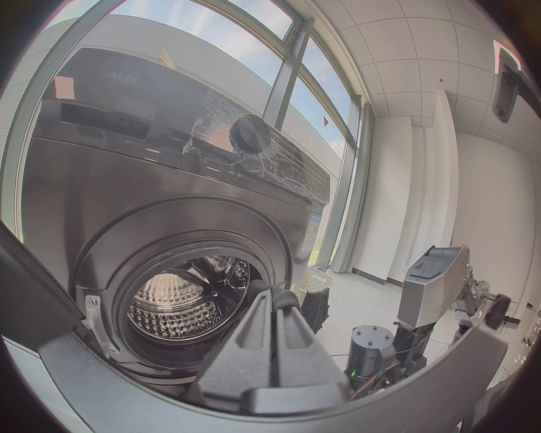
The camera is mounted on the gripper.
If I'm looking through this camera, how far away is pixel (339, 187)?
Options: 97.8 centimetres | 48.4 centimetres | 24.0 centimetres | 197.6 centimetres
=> 197.6 centimetres
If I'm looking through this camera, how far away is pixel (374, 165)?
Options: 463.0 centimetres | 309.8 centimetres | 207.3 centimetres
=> 207.3 centimetres
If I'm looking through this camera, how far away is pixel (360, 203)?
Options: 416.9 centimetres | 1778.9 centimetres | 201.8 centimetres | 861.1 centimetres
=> 201.8 centimetres
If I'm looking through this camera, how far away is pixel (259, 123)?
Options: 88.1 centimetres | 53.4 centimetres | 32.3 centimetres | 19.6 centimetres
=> 19.6 centimetres
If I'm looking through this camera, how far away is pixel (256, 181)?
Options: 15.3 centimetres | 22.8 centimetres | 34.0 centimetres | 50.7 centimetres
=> 22.8 centimetres
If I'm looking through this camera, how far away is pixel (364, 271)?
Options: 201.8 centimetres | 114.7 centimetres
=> 201.8 centimetres
